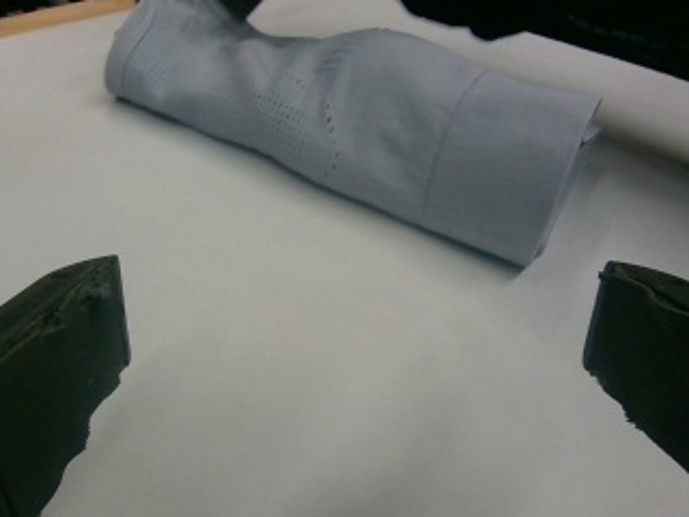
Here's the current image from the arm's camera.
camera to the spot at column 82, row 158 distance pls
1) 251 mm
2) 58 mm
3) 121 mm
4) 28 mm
1)
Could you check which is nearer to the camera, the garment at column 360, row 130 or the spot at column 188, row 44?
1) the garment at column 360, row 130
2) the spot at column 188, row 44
1)
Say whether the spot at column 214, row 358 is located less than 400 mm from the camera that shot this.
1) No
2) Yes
2)
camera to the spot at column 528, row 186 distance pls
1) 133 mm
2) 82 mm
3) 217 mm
3)
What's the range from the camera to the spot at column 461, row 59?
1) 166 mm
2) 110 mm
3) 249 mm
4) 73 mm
3)
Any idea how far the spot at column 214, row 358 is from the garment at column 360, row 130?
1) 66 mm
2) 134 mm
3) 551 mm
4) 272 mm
2)
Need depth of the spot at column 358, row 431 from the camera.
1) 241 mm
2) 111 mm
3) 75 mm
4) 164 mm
4)
